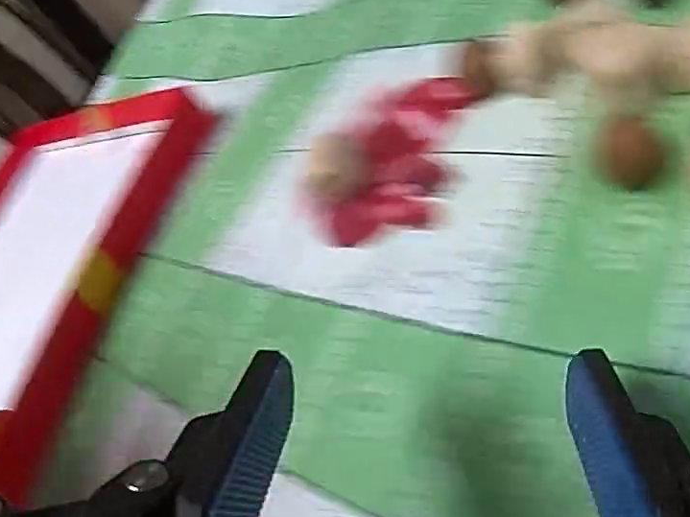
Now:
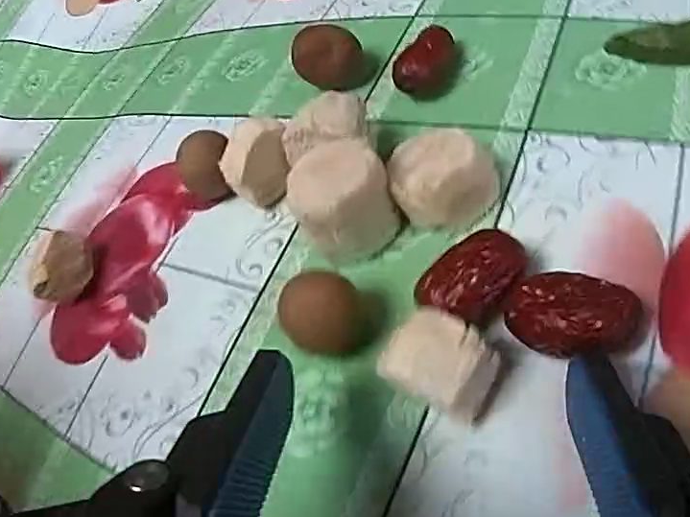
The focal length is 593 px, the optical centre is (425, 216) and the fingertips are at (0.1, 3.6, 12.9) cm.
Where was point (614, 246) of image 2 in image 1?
out of view
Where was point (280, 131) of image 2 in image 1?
[552, 27]
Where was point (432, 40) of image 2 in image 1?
out of view
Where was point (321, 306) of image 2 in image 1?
[634, 145]
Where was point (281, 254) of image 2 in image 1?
[566, 127]
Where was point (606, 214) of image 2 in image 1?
out of view
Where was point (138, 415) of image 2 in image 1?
[444, 274]
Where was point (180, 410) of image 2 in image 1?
[489, 259]
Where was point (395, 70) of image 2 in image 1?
out of view
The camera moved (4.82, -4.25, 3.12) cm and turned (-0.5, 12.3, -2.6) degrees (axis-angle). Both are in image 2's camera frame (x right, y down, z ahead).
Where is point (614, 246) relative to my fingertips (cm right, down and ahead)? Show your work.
Match in image 1: out of view, so can't triangulate
Depth by eye ~ 14.3 cm
Right of the camera = (x - centre x) * depth / focal length = (614 - 425) * 14.3 / 593 = 4.6 cm
Down from the camera = (y - centre y) * depth / focal length = (246 - 216) * 14.3 / 593 = 0.7 cm
From the fingertips = (right, down, depth) - fingertips = (4.6, 0.7, 14.3) - (0.1, 3.6, 12.9) = (4.5, -2.9, 1.4) cm
If I closed now, would that point be between the fingertips? no
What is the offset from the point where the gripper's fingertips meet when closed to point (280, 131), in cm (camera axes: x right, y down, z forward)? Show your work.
Match in image 1: (552, 27)
Lens distortion: too large to triangulate
Depth by eye ~ 17.7 cm
Right of the camera ~ -4.5 cm
Down from the camera ~ -2.6 cm
From the fingertips = (right, down, depth) - fingertips = (-4.5, -2.6, 17.7) - (0.1, 3.6, 12.9) = (-4.6, -6.2, 4.8) cm
If I closed now, would that point be between the fingertips? no
